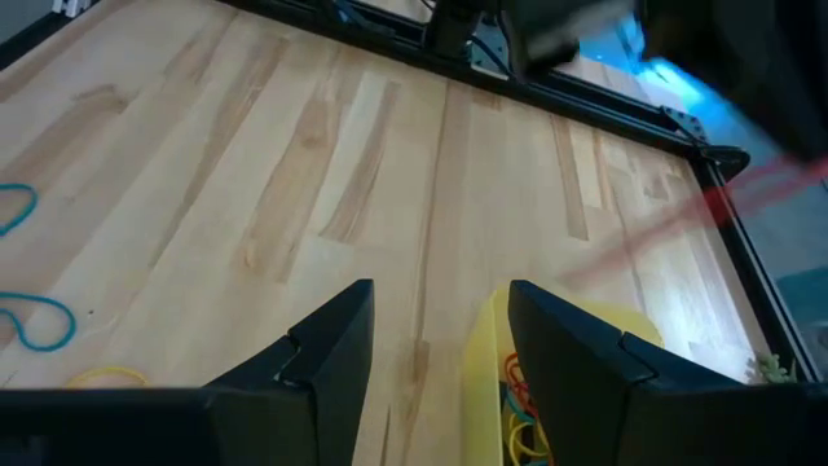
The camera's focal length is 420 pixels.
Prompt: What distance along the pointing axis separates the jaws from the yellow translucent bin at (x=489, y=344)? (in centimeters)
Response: 11.8

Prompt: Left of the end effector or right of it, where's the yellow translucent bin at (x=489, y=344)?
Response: right

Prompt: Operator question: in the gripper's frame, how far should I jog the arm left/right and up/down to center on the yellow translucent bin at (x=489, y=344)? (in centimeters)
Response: right by 3.6, down by 9.8

